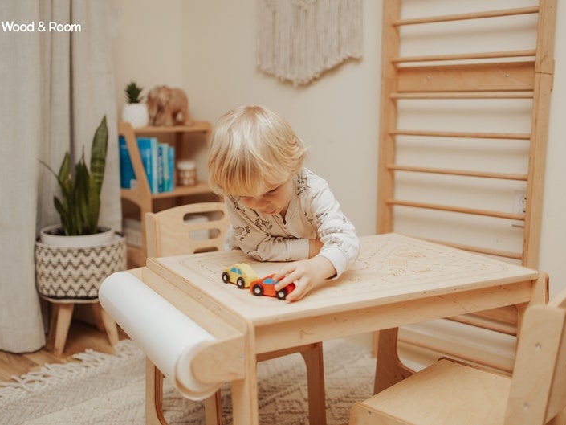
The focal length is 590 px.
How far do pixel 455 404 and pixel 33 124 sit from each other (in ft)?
6.23

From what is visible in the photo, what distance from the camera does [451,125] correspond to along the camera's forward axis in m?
2.24

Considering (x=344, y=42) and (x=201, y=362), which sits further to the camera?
(x=344, y=42)

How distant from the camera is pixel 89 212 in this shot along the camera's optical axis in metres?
2.45

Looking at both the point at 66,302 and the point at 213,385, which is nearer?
the point at 213,385

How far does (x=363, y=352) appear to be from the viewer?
2.49m

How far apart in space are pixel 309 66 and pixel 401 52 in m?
0.44

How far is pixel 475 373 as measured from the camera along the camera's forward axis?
1447mm

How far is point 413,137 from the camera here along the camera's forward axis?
2366mm

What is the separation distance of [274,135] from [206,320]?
0.46m

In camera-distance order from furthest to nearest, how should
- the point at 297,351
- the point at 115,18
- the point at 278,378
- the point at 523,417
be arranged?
1. the point at 115,18
2. the point at 278,378
3. the point at 297,351
4. the point at 523,417

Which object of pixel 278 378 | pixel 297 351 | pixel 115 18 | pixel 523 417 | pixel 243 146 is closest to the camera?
pixel 523 417

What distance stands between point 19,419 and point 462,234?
5.54 feet

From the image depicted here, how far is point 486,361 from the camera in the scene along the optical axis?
2193 mm

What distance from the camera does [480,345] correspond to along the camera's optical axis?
2243mm

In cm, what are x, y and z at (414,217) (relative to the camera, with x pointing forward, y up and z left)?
(240, -2, -54)

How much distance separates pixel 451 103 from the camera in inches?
87.9

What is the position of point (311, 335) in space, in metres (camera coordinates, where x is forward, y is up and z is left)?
(1.17, -0.24, -0.06)

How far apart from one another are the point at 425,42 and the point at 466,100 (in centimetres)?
29

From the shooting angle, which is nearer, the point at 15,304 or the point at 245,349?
the point at 245,349

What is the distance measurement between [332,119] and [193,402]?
1.33 meters

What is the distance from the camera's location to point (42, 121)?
2.47m

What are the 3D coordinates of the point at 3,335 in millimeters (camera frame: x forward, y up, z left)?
(2377, -501, 1139)
